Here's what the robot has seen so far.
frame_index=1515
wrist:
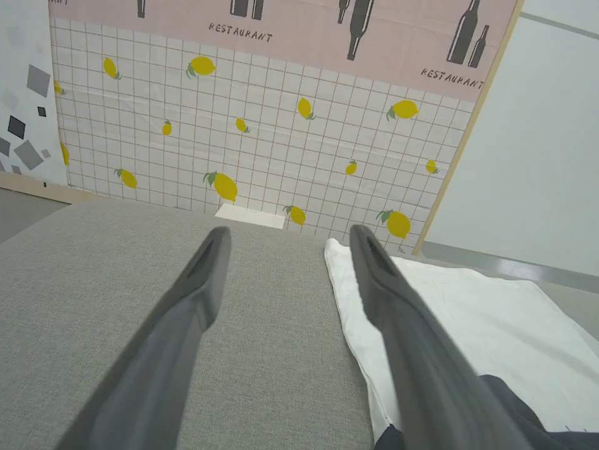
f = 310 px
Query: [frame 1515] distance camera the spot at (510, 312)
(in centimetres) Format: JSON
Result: {"result_cm": 43.6}
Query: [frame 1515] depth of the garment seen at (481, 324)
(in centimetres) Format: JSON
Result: {"result_cm": 39.6}
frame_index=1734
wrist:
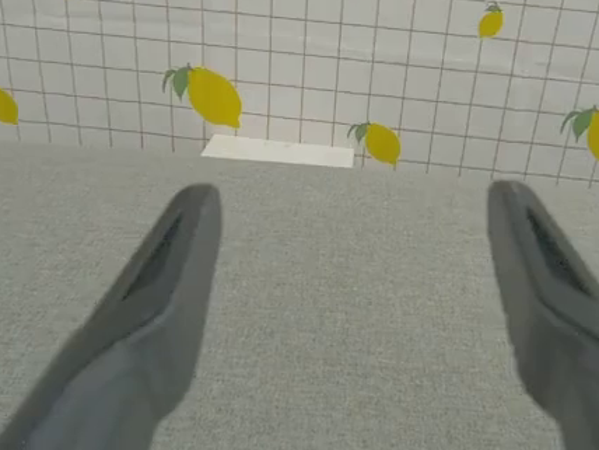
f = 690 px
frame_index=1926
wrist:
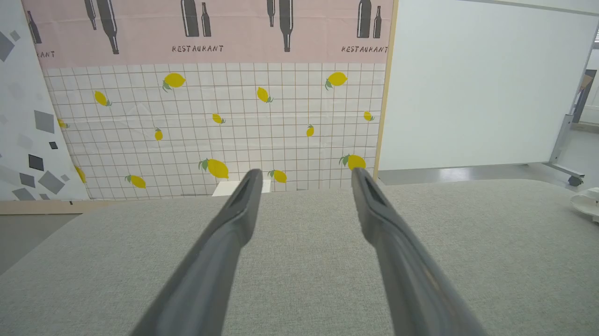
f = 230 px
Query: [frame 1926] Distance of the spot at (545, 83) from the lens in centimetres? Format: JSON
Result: {"result_cm": 111.3}
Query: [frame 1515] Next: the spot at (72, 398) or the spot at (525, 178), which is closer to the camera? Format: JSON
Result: {"result": "spot at (72, 398)"}
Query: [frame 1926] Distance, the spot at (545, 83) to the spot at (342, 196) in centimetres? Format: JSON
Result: {"result_cm": 143.7}
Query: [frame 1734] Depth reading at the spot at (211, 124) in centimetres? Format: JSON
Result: {"result_cm": 105.8}
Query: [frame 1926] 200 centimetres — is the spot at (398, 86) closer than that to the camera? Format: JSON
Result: {"result": true}
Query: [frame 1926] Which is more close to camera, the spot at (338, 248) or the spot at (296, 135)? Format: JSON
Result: {"result": "spot at (338, 248)"}
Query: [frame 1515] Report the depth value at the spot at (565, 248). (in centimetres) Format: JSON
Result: {"result_cm": 124.7}
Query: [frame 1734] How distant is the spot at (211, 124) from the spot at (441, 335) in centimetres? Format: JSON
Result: {"result_cm": 77.2}
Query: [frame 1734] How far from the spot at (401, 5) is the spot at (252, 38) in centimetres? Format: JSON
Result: {"result_cm": 21.8}
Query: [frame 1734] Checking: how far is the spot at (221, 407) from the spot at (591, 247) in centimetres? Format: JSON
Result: {"result_cm": 25.0}
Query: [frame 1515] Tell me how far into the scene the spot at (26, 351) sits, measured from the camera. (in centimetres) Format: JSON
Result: {"result_cm": 24.6}
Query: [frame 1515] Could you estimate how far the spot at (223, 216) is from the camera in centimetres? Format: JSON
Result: {"result_cm": 98.1}
